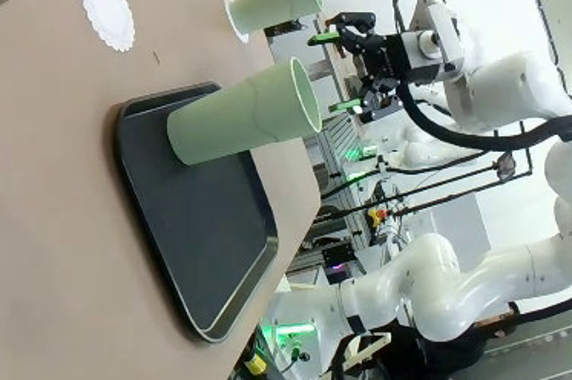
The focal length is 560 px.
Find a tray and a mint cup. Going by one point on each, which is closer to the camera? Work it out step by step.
Tray: at (204, 213), depth ≈ 63.9 cm
Mint cup: at (272, 106), depth ≈ 54.5 cm
Compare the depths: 54.5 < 63.9
Closer to the camera: mint cup
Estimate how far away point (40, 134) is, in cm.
38.9
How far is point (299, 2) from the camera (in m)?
0.946
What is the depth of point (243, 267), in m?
0.711
